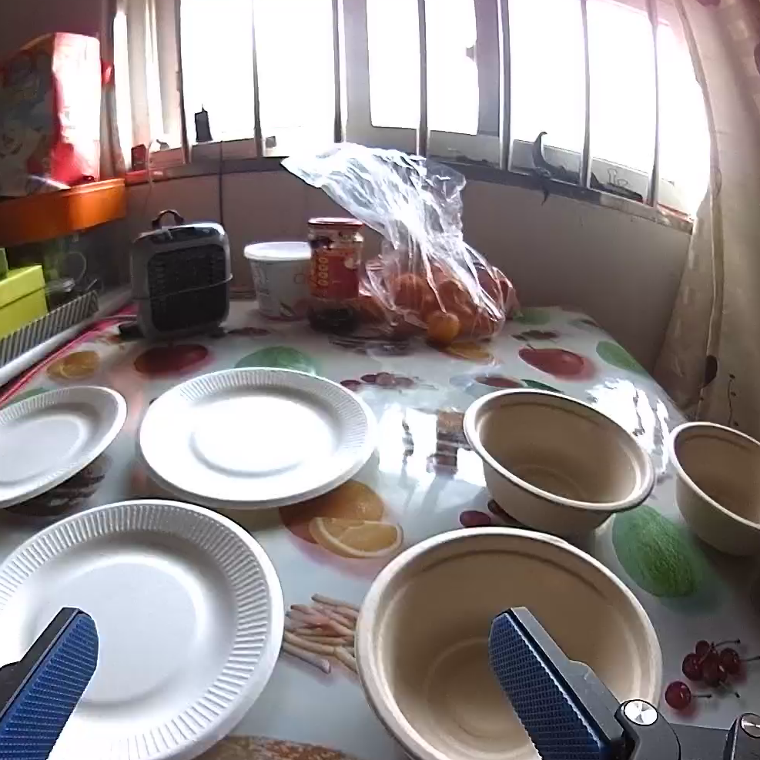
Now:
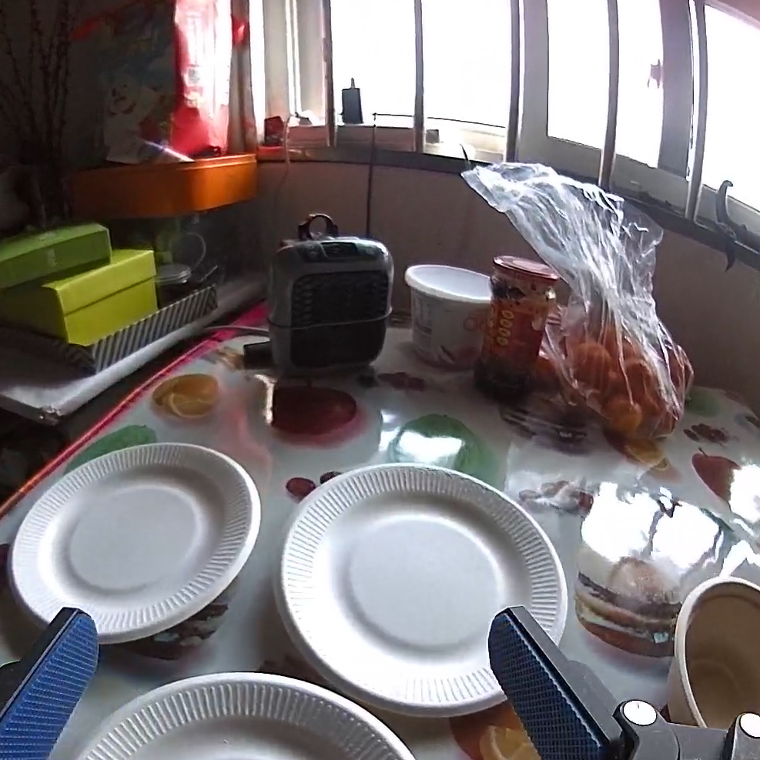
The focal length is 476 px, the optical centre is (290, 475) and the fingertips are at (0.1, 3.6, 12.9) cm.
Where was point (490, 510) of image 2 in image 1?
[309, 387]
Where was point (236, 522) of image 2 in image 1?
[108, 421]
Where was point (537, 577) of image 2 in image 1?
[350, 420]
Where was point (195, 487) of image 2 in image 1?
[79, 411]
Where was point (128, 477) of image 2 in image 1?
[29, 417]
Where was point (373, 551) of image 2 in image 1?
[215, 423]
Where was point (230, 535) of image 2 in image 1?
[104, 429]
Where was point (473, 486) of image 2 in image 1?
[293, 375]
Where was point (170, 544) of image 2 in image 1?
[60, 446]
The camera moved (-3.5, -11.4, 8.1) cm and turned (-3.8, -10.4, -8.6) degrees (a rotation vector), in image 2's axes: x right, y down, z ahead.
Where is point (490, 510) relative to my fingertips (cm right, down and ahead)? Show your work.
In image 1: (309, 387)
Lens distortion: small
Corrected for the turn = (309, 387) rotated by (3.8, 10.4, 8.6) degrees = (414, 362)
Parallax in y = 362 - 510 = -148 px
Pixels from centre = 362 - 475 = -113 px
Depth = (focal length * move down - pixels from centre * move ahead) / parallax = (476 * (-11.4) - (-113) * 8.1) / (-148) = (-5426.4 - (-915.3)) / (-148) = -4511.1 / (-148) = 30.5 cm
Right of the camera: about 13.7 cm
Down from the camera: about 2.4 cm
From the fingertips = (right, down, depth) - fingertips = (13.7, 2.4, 30.5) - (0.1, 3.6, 12.9) = (13.6, -1.2, 17.6) cm
If I closed now, would that point be between the fingertips? no
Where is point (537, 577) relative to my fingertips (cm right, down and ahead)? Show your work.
In image 1: (350, 420)
Lens distortion: too large to triangulate
Depth: about 25.7 cm
Right of the camera: about 15.0 cm
Down from the camera: about 6.2 cm
From the fingertips = (right, down, depth) - fingertips = (15.0, 6.2, 25.7) - (0.1, 3.6, 12.9) = (14.9, 2.6, 12.8) cm
If I closed now, would that point be between the fingertips? no
